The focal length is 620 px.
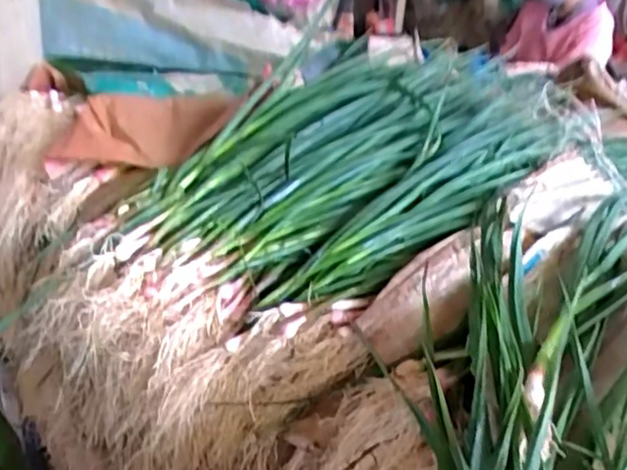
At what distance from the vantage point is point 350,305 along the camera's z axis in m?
0.55

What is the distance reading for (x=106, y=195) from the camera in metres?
0.74

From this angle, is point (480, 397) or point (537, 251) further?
point (537, 251)

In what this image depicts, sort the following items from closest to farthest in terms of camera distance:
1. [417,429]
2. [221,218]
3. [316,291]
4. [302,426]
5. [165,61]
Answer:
1. [417,429]
2. [302,426]
3. [316,291]
4. [221,218]
5. [165,61]

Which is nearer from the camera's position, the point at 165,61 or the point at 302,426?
the point at 302,426

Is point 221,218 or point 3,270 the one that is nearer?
point 221,218

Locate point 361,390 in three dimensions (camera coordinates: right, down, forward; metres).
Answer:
(0.038, 0.124, 0.498)

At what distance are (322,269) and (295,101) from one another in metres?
0.25

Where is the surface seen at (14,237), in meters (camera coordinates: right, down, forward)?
(-0.391, 0.004, 0.797)

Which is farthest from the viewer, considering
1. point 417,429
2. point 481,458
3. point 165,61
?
point 165,61

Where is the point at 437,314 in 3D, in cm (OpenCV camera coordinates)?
(10.7, 6.9, 54.8)

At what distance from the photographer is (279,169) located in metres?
0.66

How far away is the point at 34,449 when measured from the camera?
102.1 cm

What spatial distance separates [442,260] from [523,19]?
1690 mm

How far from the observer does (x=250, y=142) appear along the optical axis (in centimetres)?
68.2

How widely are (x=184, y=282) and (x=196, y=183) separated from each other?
0.437 feet

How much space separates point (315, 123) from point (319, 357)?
277mm

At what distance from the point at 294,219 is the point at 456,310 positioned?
0.18 m

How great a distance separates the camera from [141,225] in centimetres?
64.1

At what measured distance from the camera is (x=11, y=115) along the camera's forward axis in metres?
0.93

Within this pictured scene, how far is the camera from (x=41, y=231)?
725 mm

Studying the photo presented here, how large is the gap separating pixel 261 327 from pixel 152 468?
0.22 metres

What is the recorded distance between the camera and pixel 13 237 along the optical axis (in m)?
0.80
